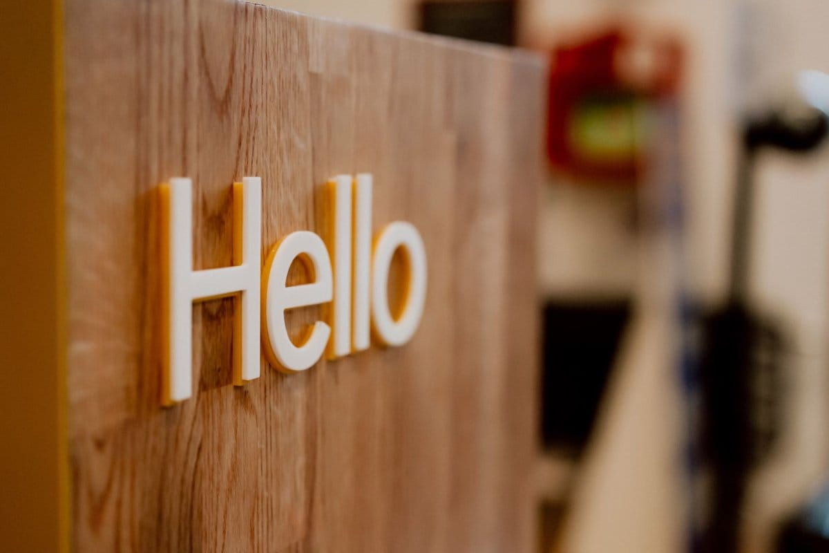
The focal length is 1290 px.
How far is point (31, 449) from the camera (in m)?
0.682
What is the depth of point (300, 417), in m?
0.810
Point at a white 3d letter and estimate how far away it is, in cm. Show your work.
Pixel: (211, 283)
Edge pixels: (187, 397), (233, 183)
Span in pixels = √((233 - 187)² + (397 - 183)²) = 219 px
Physical span ≈ 12.2 cm
Depth = focal length · physical span / span in pixels = 1290 · 12.2 / 219 = 71.9 cm
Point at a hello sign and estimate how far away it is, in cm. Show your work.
Pixel: (270, 285)
Edge pixels: (163, 298), (424, 268)
Span in pixels = √((424 - 163)² + (298 - 268)²) = 263 px
Physical span ≈ 15.8 cm
Depth = focal length · physical span / span in pixels = 1290 · 15.8 / 263 = 77.5 cm
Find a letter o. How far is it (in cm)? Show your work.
Pixel: (413, 283)
Edge pixels: (394, 345), (401, 222)
Span in pixels = √((401 - 394)² + (345 - 222)²) = 123 px
Physical span ≈ 8.4 cm
Depth = focal length · physical span / span in pixels = 1290 · 8.4 / 123 = 88.1 cm
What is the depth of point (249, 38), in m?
0.755
